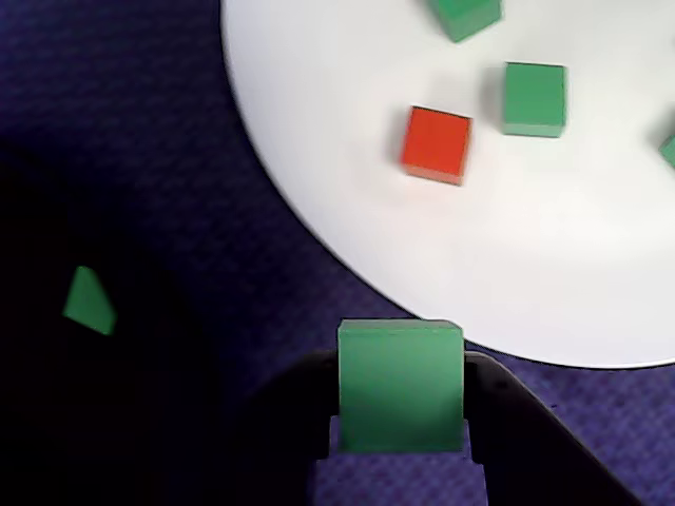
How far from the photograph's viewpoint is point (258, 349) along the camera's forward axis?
23.9cm

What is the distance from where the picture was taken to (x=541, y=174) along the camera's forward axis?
0.756 ft

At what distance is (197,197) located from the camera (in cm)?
24.3

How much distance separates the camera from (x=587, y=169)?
0.23 meters

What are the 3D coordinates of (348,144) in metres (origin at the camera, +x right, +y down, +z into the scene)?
(-0.013, -0.043, 0.235)

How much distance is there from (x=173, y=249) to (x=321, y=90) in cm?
9.5

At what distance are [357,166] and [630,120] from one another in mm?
121

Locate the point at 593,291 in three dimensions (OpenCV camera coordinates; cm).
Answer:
(8.7, 1.7, 22.2)

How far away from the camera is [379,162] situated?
235 millimetres

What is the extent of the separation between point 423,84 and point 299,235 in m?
0.08

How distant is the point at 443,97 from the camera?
23.6cm

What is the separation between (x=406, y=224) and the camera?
0.766 feet

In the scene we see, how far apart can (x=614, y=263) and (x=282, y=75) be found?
6.28 inches

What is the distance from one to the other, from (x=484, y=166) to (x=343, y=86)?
68 mm

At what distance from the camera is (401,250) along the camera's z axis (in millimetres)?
233

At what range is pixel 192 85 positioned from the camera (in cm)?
23.6

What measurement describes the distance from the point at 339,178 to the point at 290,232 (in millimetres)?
31

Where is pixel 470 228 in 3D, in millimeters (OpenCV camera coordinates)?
(37, -9, 232)
